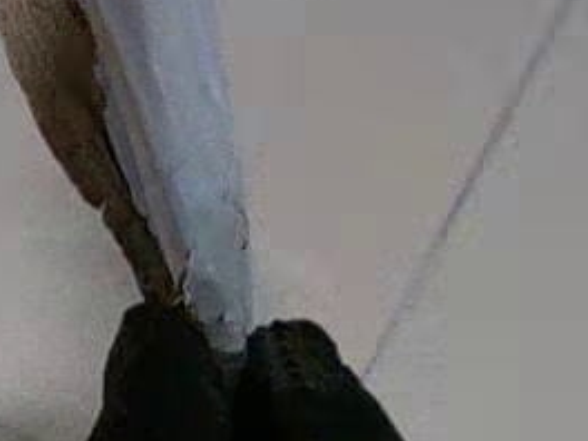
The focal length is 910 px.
lens-to-point at (381, 266) distance ... 70.8 cm
closer to camera (the point at (455, 14) vs the point at (350, 417)) ... The point at (350, 417)
the point at (508, 395) rearward offset from the point at (170, 108) ... 57.9 cm
estimated 3D distance, the point at (170, 108) to the point at (491, 417) ... 61.4 cm
the point at (16, 259) camera distance ... 63.8 cm
lens-to-point at (491, 417) distance ... 66.8 cm
